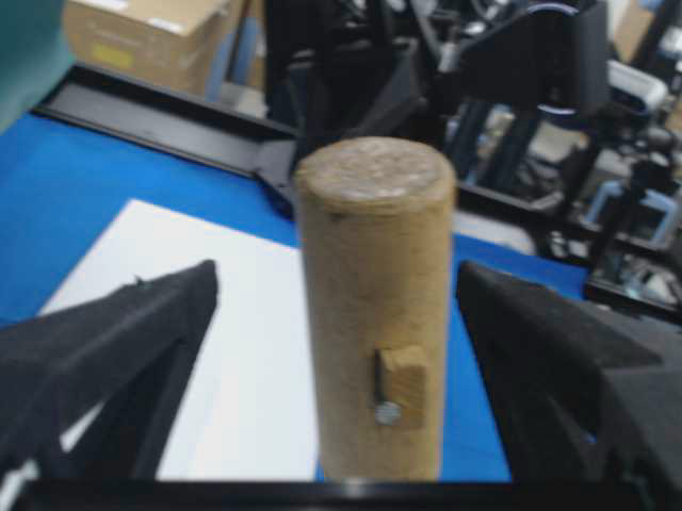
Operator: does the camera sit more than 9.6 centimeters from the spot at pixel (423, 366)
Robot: yes
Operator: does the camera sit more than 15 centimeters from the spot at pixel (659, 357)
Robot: no
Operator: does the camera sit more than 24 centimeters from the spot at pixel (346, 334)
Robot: no
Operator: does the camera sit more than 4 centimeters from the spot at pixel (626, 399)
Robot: yes
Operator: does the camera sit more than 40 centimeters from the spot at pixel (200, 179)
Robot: yes
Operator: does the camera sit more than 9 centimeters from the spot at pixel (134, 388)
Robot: yes
